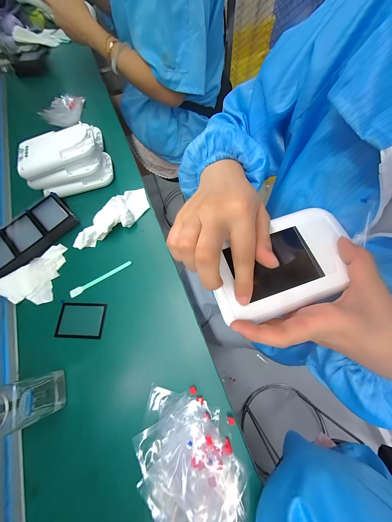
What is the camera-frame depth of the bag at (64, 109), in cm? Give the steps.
Edges: (38, 113), (82, 112)
Real size parallel to the image plane: about 12.2 cm
Apparent size = sqrt((82 - 38)^2 + (113 - 112)^2) = 44 px
Focal length: about 190 px
Distance from the camera = focal length * real size / apparent size = 190 * 12.2 / 44 = 52.7 cm
